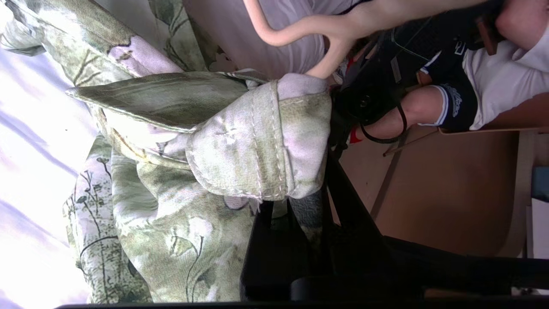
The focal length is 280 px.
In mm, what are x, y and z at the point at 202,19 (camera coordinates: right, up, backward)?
(-103, 205, -404)

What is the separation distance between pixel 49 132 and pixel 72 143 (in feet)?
0.08

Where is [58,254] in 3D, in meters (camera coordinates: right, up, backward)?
(-0.225, -0.101, -0.289)

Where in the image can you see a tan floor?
(446,193)

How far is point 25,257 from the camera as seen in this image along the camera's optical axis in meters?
0.28

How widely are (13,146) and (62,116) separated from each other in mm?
54

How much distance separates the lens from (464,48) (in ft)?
3.32

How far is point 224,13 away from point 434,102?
2.765 feet

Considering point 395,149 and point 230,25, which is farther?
point 395,149

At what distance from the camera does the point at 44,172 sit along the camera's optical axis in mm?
293

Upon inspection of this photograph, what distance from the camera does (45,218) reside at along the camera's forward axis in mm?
288

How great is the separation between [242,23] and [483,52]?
970 mm

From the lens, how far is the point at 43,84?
301 mm

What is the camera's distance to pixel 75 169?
0.30m

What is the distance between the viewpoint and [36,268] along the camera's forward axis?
0.28 m

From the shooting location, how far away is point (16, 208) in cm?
27.7

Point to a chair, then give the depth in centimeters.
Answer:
(509,116), 107.1 centimeters
